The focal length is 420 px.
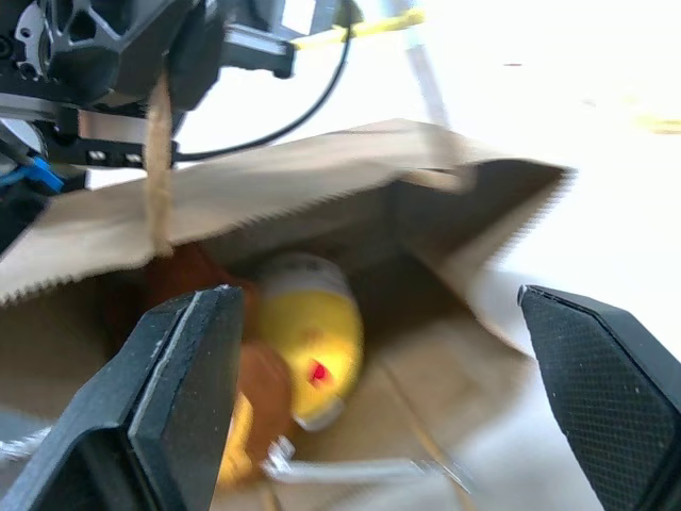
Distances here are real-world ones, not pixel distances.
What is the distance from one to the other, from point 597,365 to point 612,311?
1.1cm

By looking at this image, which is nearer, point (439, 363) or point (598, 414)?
point (598, 414)

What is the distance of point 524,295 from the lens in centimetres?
10.1

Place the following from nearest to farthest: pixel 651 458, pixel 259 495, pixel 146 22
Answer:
pixel 651 458
pixel 146 22
pixel 259 495

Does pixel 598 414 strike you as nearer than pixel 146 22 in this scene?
Yes

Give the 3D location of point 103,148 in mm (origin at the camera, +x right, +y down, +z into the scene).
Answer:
(-68, -31, 122)

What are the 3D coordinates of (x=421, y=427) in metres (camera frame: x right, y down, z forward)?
(0.038, 0.076, 0.184)

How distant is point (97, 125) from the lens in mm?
119

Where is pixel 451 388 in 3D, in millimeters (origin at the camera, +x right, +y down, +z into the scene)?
(54, 62, 195)

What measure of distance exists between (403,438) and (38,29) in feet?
0.63

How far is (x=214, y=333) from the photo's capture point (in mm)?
76

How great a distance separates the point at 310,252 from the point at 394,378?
0.08 m

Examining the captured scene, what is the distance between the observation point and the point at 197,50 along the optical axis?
0.372 ft

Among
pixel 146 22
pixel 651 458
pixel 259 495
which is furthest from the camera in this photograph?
pixel 259 495

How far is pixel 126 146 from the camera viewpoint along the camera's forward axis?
125 mm

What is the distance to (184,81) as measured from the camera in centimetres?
11.7

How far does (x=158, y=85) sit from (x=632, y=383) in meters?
0.13

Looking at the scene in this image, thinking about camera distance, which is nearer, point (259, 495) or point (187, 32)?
point (187, 32)

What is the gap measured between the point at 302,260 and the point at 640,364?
17.5 cm

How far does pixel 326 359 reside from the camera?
7.16 inches

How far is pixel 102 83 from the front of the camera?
0.362ft

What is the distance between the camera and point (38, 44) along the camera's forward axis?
0.367 ft
